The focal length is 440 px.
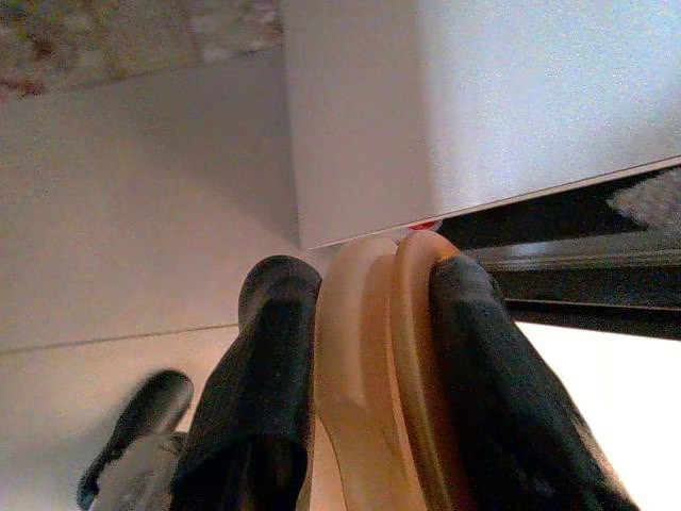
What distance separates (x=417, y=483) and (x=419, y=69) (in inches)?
12.35

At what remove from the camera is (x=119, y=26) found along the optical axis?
1.948 ft

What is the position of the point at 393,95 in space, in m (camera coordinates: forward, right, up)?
(0.357, 0.041, 0.130)

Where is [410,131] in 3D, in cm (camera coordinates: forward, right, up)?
(34.1, 5.3, 9.5)

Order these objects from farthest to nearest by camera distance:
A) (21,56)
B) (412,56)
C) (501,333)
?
(21,56)
(412,56)
(501,333)

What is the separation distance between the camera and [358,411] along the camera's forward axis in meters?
0.068

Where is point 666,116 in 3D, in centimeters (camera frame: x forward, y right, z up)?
(17.6, 13.2, 5.5)

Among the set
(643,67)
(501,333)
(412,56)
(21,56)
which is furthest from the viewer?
(21,56)

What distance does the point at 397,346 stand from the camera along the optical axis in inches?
2.74

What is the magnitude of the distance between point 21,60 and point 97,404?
466 mm

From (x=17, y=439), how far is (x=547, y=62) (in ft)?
2.355

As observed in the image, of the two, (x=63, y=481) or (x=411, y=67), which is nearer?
(x=411, y=67)

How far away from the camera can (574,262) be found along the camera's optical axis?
376 millimetres

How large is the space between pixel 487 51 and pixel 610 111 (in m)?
0.090

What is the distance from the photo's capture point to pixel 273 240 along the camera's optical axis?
0.653 metres

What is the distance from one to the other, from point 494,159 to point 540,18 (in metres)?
0.077

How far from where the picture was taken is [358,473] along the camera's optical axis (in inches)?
2.67

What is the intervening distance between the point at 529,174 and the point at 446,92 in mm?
93

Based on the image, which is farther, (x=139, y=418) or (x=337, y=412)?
(x=139, y=418)

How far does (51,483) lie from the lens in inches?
22.37

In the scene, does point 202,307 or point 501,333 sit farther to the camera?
point 202,307

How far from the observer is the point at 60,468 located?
57.1 cm

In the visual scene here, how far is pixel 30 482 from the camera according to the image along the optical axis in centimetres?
56.3
